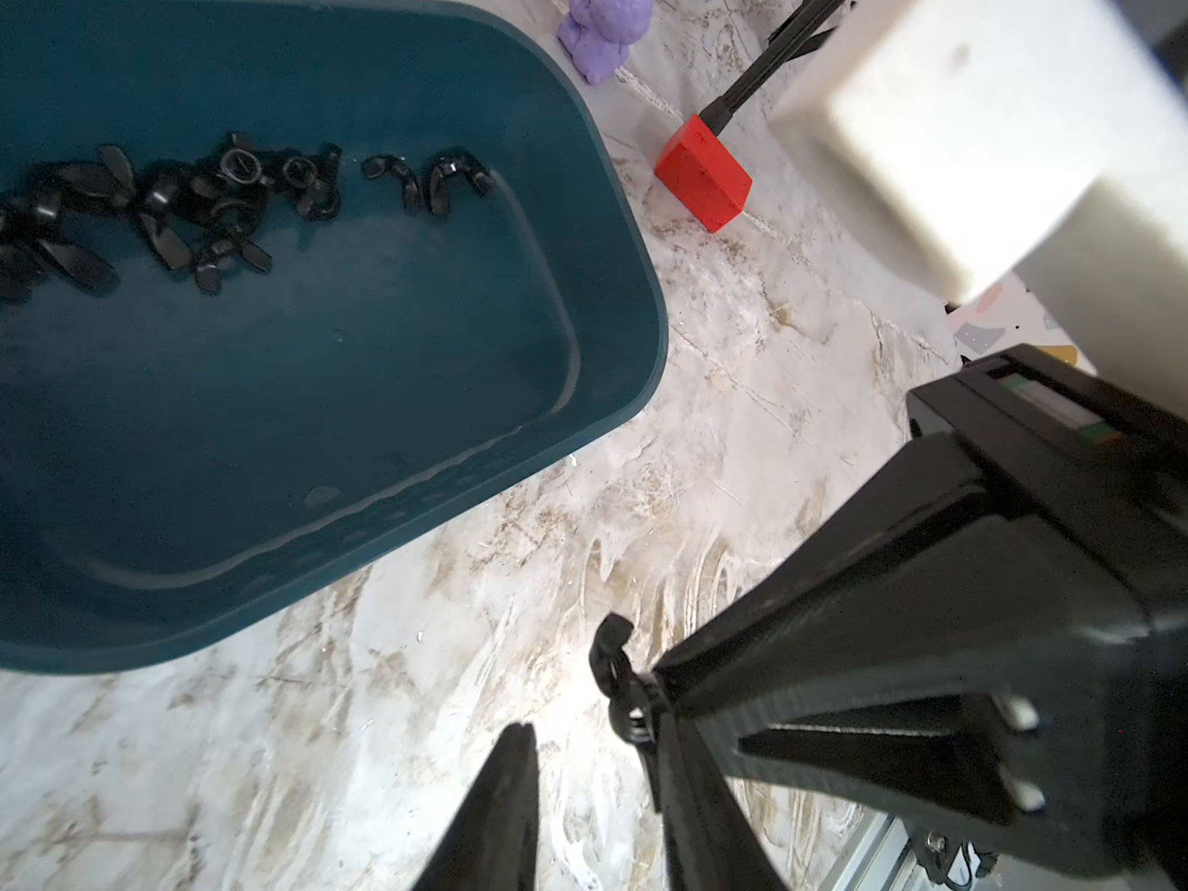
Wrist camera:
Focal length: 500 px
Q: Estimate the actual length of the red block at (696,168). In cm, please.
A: 6.0
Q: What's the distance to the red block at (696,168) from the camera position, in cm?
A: 30.9
